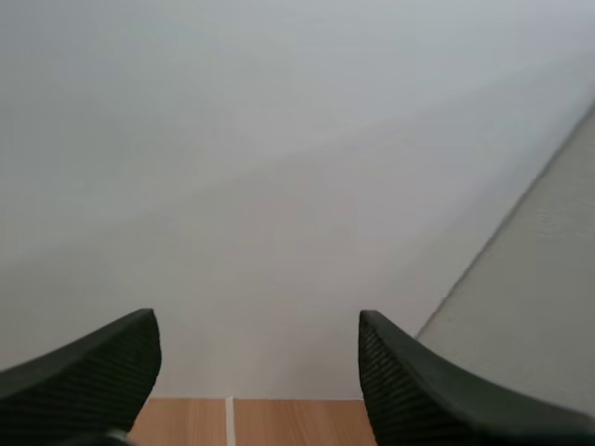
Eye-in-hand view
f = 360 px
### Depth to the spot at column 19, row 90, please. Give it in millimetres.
around 271 mm

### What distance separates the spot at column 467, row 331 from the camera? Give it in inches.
around 19.4 in

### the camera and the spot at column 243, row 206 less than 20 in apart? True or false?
true

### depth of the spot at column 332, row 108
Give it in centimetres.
around 33.3 cm

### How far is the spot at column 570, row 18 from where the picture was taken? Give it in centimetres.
around 32.9 cm

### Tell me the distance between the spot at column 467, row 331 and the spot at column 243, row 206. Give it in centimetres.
around 35.4 cm

